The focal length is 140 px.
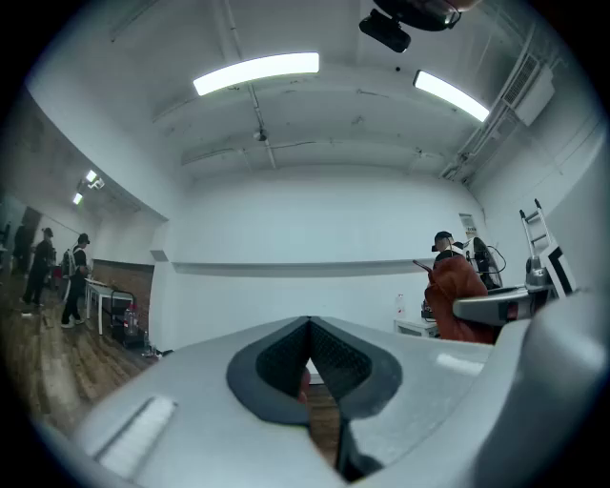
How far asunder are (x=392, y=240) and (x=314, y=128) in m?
1.804

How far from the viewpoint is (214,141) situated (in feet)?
5.494

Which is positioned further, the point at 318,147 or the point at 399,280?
the point at 318,147

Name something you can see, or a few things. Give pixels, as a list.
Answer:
- cloth (456,279)

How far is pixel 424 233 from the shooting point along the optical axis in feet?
5.353

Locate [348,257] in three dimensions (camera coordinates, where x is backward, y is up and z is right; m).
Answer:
(-1.555, -0.152, 0.463)

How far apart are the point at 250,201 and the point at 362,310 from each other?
1.982 m

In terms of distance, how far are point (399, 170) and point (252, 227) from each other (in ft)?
8.215

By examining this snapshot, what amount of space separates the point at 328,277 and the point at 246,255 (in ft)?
3.234

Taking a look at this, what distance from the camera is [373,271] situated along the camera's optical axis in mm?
1632

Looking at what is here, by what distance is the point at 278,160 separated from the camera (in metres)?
1.980

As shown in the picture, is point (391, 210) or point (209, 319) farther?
point (391, 210)

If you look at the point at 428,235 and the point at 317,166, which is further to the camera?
the point at 317,166

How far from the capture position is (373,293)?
1.549m

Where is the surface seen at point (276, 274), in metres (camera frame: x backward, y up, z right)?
(-1.667, -0.356, -0.354)

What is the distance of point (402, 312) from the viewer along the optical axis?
4.732 feet

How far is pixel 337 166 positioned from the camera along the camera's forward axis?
204.3cm

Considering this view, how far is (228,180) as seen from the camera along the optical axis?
79.68 inches
